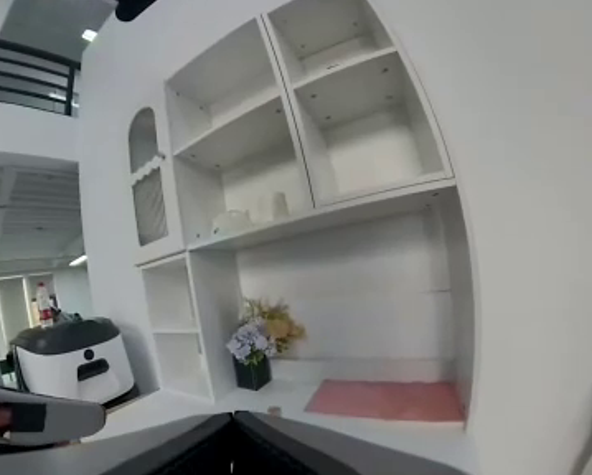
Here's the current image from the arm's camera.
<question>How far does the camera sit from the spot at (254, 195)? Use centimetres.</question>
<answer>88.4</answer>
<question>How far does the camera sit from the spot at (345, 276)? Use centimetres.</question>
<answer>76.0</answer>
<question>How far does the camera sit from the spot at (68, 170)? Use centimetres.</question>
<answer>156.4</answer>
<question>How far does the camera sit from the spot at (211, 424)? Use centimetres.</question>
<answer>7.7</answer>
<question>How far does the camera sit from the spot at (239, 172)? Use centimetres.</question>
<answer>91.1</answer>
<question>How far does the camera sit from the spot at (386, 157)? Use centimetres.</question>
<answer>72.8</answer>
